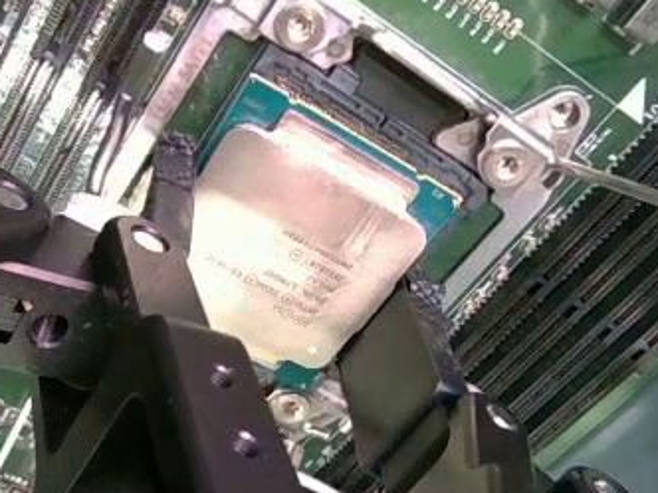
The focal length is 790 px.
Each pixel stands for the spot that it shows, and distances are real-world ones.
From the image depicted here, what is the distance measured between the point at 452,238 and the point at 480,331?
0.080ft

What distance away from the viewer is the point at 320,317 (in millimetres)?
153

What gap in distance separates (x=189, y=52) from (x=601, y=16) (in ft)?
0.236

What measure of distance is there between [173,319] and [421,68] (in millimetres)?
74

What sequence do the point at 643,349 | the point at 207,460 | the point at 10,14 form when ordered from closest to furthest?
the point at 207,460
the point at 10,14
the point at 643,349

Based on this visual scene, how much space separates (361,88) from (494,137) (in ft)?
0.084

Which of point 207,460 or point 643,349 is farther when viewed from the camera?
point 643,349

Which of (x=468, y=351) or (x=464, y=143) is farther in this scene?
(x=468, y=351)

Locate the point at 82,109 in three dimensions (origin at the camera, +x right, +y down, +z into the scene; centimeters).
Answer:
(-4.5, -2.5, 14.3)

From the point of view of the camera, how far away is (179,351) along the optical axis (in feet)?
0.274

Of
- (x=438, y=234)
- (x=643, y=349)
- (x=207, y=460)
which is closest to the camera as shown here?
(x=207, y=460)

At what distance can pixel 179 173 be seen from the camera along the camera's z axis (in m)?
0.134

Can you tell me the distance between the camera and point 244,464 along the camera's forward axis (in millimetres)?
74

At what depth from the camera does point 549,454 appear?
0.193m

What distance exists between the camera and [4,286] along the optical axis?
95 millimetres

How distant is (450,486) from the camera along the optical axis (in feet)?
0.355

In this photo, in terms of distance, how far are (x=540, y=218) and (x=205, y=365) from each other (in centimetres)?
9.9

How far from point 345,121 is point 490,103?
26 millimetres

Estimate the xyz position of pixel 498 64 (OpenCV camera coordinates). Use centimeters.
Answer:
(3.0, -3.2, 14.9)

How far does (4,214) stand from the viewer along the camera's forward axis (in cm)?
9.8

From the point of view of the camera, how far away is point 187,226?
4.84 inches

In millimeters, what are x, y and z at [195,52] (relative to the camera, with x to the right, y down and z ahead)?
(-24, -34, 141)

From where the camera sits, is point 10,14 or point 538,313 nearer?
point 10,14
